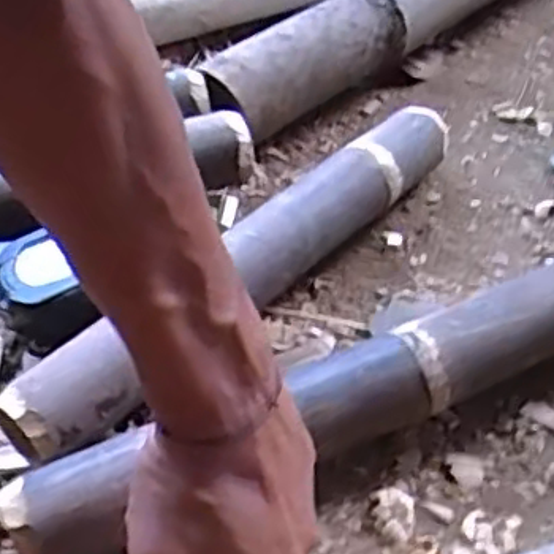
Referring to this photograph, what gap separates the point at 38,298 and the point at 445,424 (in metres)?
0.263

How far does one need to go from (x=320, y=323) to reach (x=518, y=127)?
28.0cm

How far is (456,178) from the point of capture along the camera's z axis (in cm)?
71.0

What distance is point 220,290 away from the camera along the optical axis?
32.7cm

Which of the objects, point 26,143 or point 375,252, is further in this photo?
point 375,252

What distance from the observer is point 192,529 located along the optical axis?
13.33 inches

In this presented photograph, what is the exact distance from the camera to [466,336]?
532 mm

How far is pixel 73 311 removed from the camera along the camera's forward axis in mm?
545

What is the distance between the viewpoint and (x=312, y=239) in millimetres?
590

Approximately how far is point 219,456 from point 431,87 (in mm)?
532

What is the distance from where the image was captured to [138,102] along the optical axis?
0.936ft

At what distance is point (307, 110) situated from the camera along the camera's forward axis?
2.440 ft

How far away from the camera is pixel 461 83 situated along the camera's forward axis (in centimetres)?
79.6

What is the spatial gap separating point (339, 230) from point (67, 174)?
354mm

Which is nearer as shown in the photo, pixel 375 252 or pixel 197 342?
pixel 197 342

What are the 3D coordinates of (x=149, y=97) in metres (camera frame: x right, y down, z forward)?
(-0.041, -0.058, 0.286)

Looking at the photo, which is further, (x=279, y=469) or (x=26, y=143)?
(x=279, y=469)

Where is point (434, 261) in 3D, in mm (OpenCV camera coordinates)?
(114, -11, 648)

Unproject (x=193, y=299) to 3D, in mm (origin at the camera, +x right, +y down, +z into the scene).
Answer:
(-30, 8, 322)

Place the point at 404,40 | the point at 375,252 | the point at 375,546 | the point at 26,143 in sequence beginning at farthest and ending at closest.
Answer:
the point at 404,40 → the point at 375,252 → the point at 375,546 → the point at 26,143

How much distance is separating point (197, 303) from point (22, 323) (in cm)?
27.0

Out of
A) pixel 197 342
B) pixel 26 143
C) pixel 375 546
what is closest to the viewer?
pixel 26 143

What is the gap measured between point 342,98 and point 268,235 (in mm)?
237
